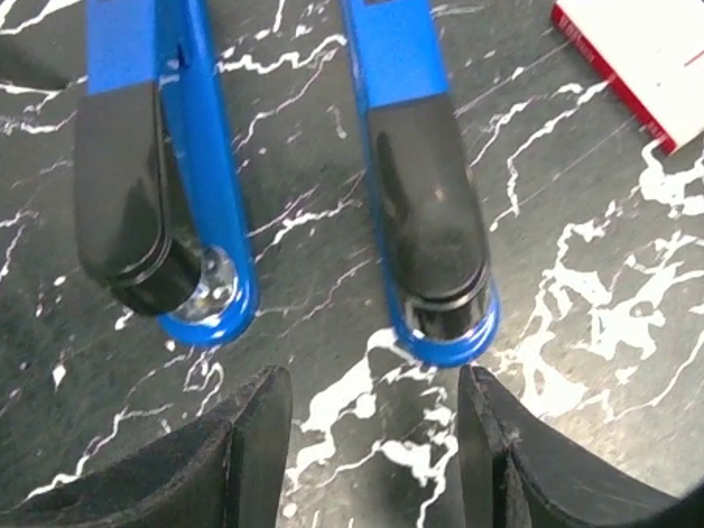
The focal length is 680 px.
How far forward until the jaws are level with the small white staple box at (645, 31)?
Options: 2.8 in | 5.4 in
5.4 in
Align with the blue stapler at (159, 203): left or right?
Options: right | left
left
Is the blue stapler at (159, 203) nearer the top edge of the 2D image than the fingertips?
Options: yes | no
yes
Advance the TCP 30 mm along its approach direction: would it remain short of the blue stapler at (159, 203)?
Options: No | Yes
Yes
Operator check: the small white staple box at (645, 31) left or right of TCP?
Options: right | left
right
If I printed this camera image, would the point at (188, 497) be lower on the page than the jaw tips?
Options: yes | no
yes
